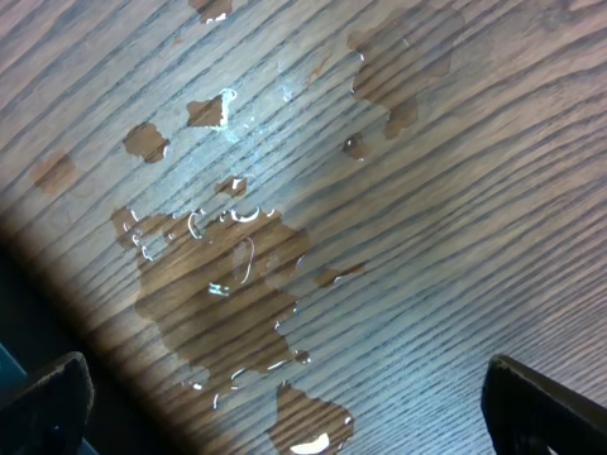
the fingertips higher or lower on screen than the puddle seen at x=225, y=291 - Lower.
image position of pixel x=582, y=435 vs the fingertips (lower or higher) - Lower.
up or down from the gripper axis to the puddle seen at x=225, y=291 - Down.
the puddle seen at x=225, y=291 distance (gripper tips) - 3.5 inches.
